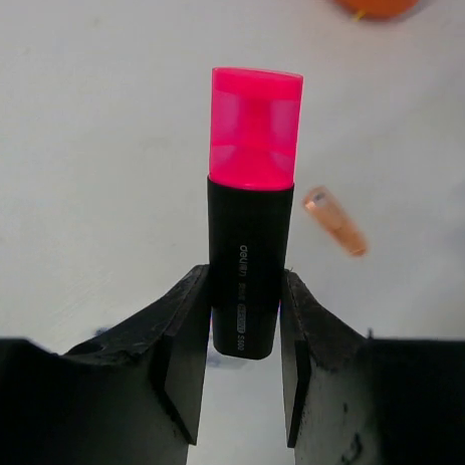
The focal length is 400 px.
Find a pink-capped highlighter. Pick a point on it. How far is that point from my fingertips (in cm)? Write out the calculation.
Where the fingertips would meet: pixel (245, 278), depth ≈ 14.9 cm
Pink-capped highlighter: pixel (255, 102), depth ≈ 10.8 cm
Ahead = object depth - fingertip depth = 10.8 - 14.9 = -4.1 cm
Right of the fingertips ≈ 0.5 cm
Down from the fingertips ≈ -5.3 cm
Straight-line distance = sqrt(ahead^2 + right^2 + down^2) = sqrt((-4.1)^2 + 0.5^2 + (-5.3)^2) = 6.7 cm
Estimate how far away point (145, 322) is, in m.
0.091
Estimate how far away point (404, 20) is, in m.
0.528
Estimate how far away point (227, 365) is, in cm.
36.2
